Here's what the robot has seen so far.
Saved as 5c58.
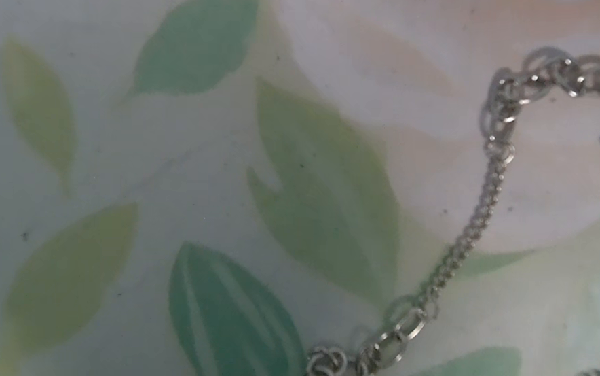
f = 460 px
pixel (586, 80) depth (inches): 3.4
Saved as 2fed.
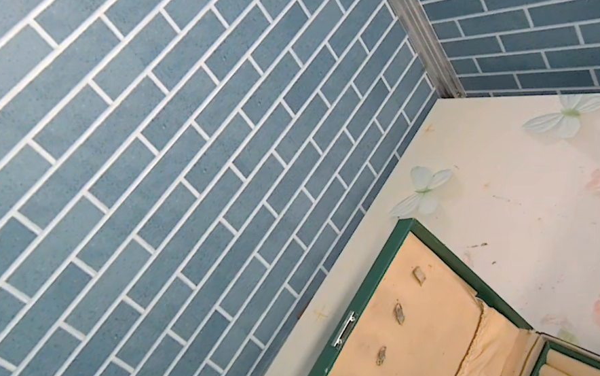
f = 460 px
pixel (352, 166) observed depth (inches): 31.0
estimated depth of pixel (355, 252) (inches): 29.7
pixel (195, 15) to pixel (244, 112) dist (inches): 5.5
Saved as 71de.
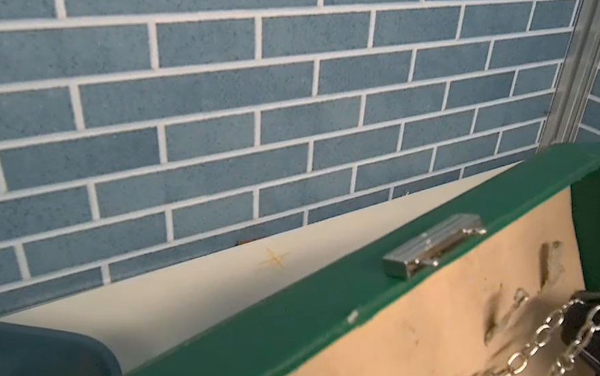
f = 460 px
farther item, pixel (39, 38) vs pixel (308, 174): pixel (308, 174)
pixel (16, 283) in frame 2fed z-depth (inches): 19.9
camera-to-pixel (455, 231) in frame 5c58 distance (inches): 3.6
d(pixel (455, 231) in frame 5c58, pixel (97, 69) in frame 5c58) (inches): 2.9
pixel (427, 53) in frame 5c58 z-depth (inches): 3.4
